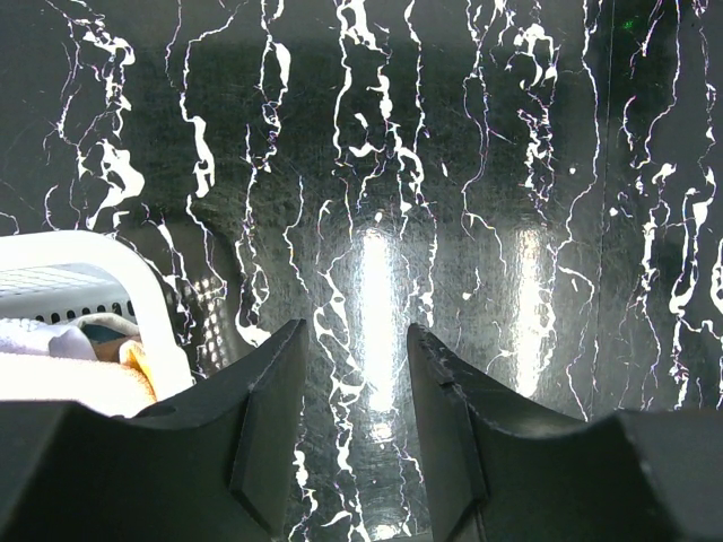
**Question:** How far is the spot at 273,309 located from the spot at 131,36? Use cm.
**Answer:** 19.8

**Question:** which is nearer, the spot at 131,36 or the spot at 636,321
**Answer:** spot at 131,36

**Question:** the camera and the spot at 242,165 less than 50 cm apart?
**Answer:** yes

**Question:** How far back from the lens is the spot at 412,252? Use cm.
**Answer:** 32.4

**Question:** Could you estimate how far the spot at 273,309 is from the camera? Use cm.
**Answer:** 31.3

**Question:** How far off is the spot at 251,219 from whoever took this picture? Use cm.
**Answer:** 30.3

